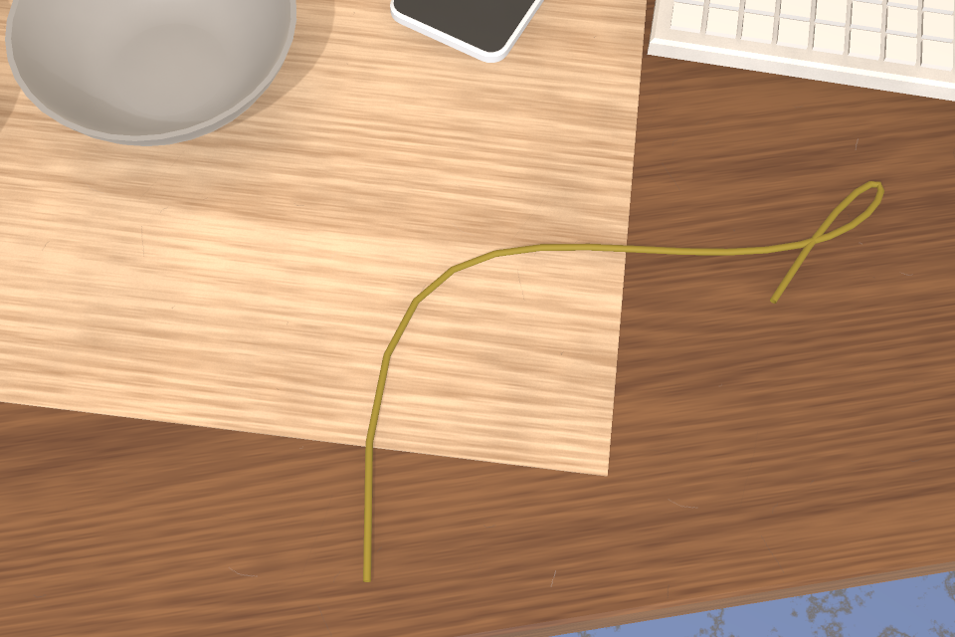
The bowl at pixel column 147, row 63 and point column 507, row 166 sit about 8.0 inches from each other.
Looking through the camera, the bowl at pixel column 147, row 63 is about 24.9 inches away.
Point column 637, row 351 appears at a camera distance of 22.3 inches.
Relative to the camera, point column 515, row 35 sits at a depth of 25.1 inches.
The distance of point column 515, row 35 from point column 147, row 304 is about 9.5 inches.
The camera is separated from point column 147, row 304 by 22.6 inches.
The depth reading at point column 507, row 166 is 24.0 inches.
